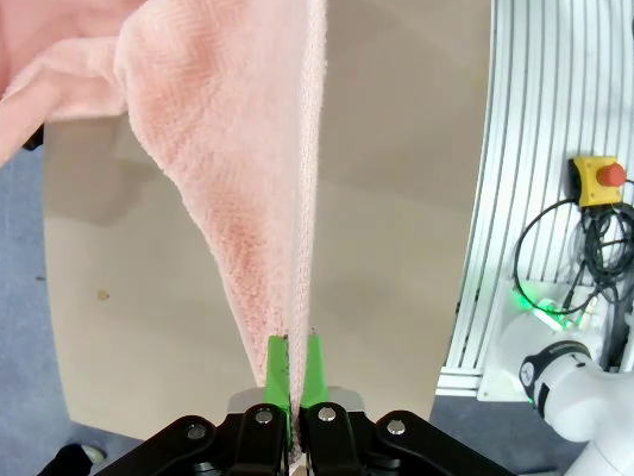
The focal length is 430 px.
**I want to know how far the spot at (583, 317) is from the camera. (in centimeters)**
Estimated at 66.0 centimeters.

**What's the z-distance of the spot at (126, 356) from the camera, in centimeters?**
The depth is 58.7 centimeters.

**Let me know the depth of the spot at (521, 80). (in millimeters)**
Depth: 621 millimeters.

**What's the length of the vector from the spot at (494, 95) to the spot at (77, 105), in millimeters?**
About 616 millimeters, straight-line.

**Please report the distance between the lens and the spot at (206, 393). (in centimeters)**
About 59.8 centimeters from the camera.

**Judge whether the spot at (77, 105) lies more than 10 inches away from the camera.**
Yes.

